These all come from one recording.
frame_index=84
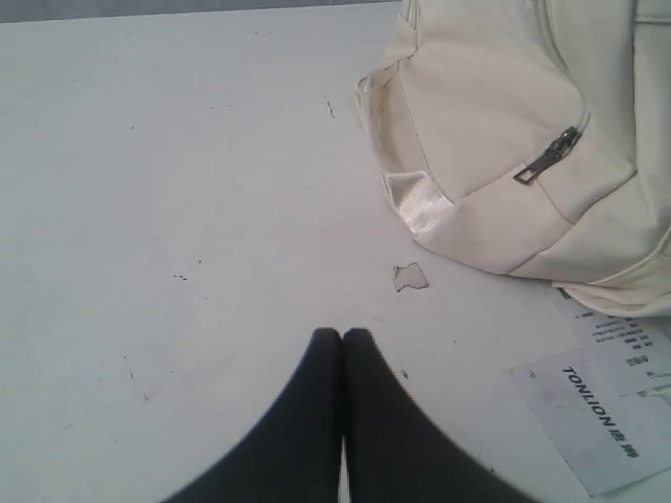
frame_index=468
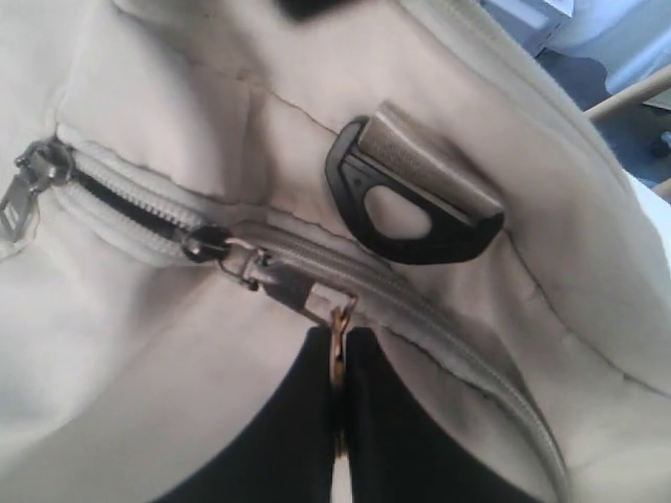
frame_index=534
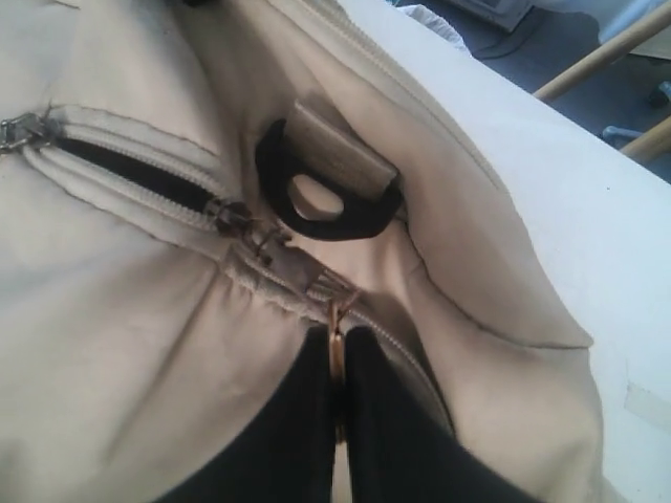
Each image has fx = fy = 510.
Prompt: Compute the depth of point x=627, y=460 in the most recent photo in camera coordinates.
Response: approximately 35 cm

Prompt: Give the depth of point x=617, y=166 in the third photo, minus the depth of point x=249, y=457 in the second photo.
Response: 43 cm

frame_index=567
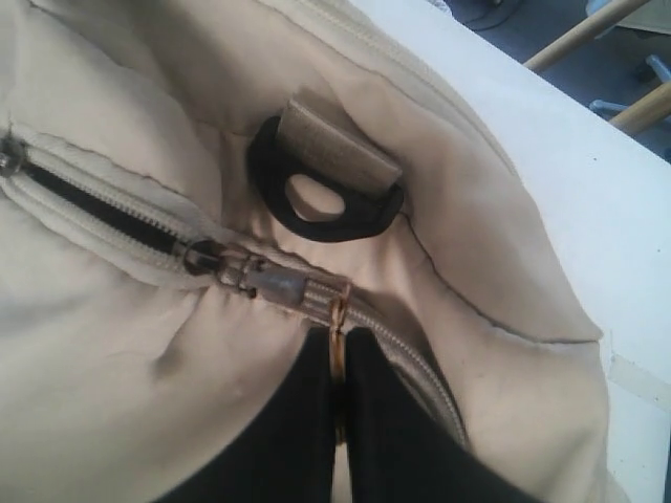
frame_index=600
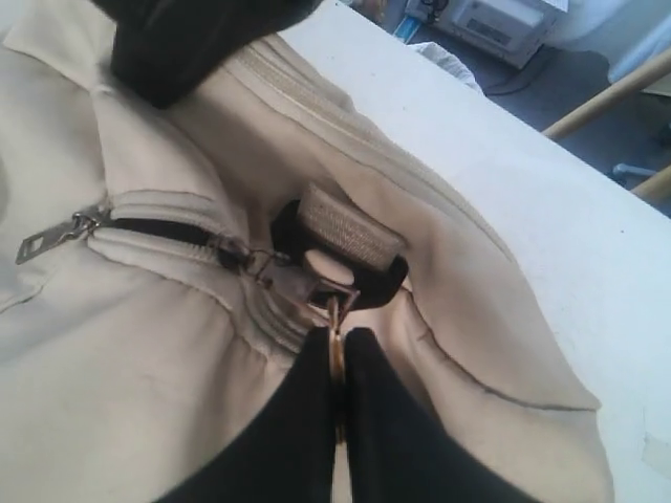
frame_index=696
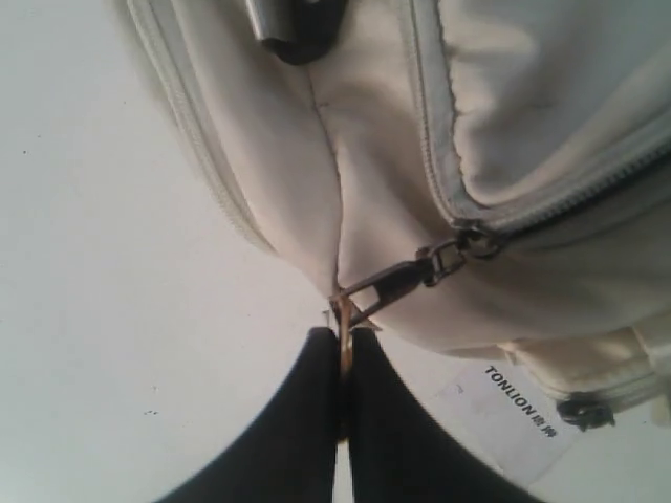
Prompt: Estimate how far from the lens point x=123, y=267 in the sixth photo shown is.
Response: approximately 36 cm

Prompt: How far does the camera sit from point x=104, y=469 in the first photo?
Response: approximately 23 cm

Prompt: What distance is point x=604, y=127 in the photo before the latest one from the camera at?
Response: approximately 281 cm

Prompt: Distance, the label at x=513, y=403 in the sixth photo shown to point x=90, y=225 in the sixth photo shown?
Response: approximately 30 cm

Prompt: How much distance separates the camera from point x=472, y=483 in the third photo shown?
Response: approximately 6 cm

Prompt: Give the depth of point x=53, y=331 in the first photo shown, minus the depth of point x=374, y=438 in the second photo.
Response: 22 cm

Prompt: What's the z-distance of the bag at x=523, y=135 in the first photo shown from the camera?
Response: approximately 31 cm

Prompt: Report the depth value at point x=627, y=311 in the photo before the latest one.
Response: approximately 43 cm

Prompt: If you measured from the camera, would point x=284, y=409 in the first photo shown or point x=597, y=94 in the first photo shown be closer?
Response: point x=284, y=409 in the first photo shown

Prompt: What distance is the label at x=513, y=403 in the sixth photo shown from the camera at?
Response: approximately 30 cm

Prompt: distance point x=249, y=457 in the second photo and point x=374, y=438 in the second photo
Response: approximately 2 cm

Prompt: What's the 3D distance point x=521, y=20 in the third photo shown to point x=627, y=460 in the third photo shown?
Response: approximately 306 cm

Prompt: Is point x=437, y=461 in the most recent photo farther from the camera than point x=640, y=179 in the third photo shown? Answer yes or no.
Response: no

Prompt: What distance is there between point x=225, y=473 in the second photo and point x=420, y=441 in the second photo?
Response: approximately 3 cm

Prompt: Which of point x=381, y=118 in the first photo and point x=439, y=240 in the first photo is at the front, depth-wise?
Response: point x=439, y=240 in the first photo

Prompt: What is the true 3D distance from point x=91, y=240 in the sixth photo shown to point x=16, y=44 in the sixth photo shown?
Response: approximately 16 cm

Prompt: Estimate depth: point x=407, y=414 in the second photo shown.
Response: approximately 8 cm

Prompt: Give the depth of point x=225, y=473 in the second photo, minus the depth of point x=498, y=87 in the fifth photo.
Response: -271 cm

